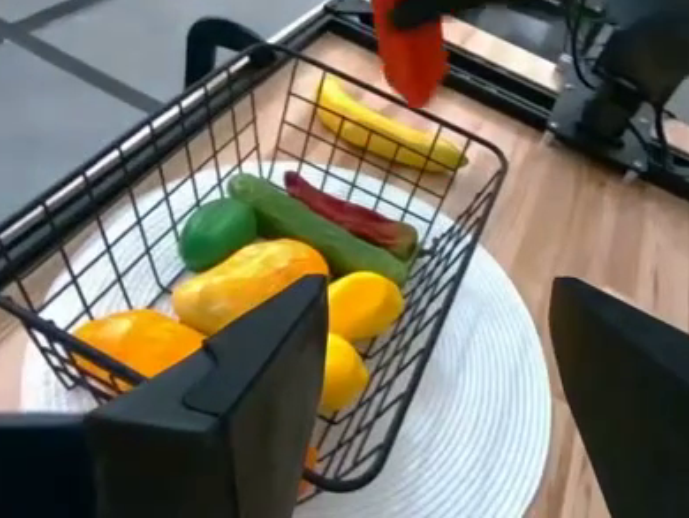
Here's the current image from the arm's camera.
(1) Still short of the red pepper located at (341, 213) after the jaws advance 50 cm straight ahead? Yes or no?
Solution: no
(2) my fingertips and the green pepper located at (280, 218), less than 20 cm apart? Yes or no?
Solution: no
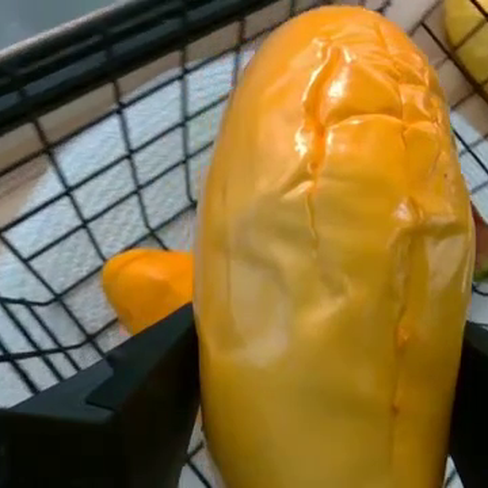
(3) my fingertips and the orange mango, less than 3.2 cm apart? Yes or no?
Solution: no
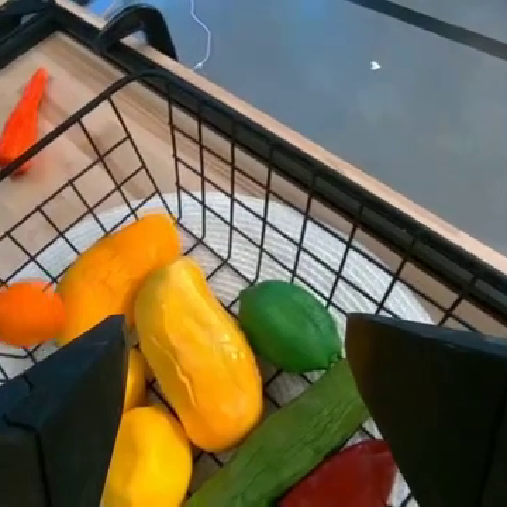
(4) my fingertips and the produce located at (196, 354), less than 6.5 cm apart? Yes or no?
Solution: no
